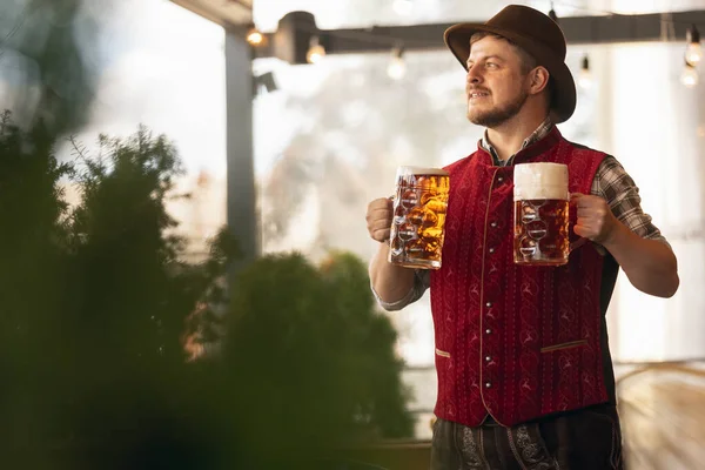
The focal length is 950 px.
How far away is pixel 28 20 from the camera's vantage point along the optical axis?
1738 millimetres

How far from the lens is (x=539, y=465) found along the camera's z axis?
1855 mm

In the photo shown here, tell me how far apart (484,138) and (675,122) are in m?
2.95

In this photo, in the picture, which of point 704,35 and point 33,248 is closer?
point 33,248

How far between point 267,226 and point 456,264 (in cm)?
134

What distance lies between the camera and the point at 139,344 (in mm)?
1938

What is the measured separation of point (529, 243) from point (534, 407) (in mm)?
373

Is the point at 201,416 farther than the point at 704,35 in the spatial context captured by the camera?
No

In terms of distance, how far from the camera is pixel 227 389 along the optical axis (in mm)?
2170

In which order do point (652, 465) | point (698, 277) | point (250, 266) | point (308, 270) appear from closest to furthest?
point (250, 266) → point (308, 270) → point (652, 465) → point (698, 277)

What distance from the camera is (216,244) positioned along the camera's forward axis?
92.2 inches

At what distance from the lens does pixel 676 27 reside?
4.27 metres

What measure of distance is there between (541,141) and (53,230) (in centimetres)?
99

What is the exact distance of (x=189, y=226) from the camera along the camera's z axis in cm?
219

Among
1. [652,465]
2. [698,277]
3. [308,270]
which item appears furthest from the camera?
[698,277]

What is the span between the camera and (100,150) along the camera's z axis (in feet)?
6.18

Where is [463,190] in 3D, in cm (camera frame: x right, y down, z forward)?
(24, -9, 201)

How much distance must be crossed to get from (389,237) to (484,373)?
1.11 ft

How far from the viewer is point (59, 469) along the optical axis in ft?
5.91

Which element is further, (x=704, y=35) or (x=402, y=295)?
(x=704, y=35)

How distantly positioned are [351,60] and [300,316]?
5.03ft

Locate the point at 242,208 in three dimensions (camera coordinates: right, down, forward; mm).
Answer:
(-320, -77, 2762)

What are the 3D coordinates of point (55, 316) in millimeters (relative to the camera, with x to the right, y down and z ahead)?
(-561, 154, 1790)
